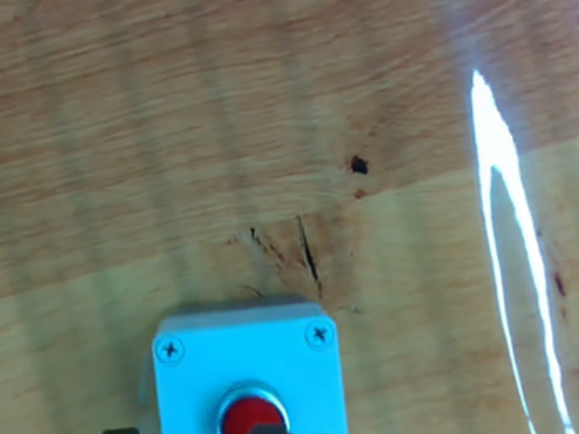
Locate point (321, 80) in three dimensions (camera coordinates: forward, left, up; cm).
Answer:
(38.3, -1.6, 6.8)

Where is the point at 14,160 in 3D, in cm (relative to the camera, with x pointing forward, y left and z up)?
(36.8, 13.8, 2.9)

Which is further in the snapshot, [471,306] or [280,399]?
[471,306]

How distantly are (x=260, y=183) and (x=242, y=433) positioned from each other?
139 mm

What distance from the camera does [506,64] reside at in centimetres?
39.2

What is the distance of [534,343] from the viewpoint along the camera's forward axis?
1.302 feet

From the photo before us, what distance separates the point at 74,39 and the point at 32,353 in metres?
0.161

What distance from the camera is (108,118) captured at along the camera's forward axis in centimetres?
37.3

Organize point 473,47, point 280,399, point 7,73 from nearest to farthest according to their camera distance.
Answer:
1. point 280,399
2. point 7,73
3. point 473,47

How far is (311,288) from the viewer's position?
0.385 metres

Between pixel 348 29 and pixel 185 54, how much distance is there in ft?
0.269

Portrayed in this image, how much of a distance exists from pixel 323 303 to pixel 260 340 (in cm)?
9.2

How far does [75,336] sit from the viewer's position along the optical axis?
0.372 m

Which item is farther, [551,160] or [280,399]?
[551,160]

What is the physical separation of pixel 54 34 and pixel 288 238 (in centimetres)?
15.6

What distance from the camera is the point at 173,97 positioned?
37.6cm

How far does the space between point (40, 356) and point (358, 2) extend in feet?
0.785

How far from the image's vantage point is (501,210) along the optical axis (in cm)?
39.4

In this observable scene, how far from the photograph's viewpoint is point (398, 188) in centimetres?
38.8

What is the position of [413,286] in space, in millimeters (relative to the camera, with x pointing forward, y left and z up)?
(390, -62, -36)

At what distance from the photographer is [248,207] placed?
381 mm

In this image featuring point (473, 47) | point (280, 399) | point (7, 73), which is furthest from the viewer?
point (473, 47)
